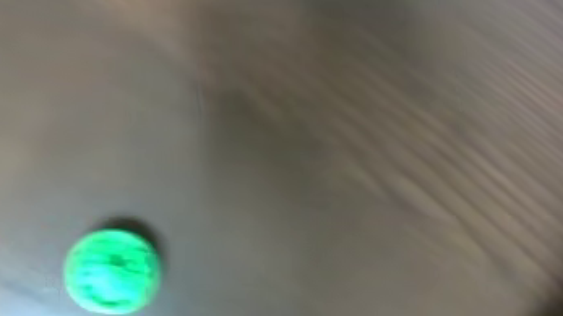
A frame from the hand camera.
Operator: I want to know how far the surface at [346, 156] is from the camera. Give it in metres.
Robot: 0.381 metres
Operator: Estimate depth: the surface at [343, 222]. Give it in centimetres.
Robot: 37.3 centimetres
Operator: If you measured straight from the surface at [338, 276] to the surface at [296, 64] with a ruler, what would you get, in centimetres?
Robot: 15.1 centimetres
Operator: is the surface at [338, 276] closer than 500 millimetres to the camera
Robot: yes
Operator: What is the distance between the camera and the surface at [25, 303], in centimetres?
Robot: 31.5 centimetres
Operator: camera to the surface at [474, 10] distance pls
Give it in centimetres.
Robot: 42.1 centimetres
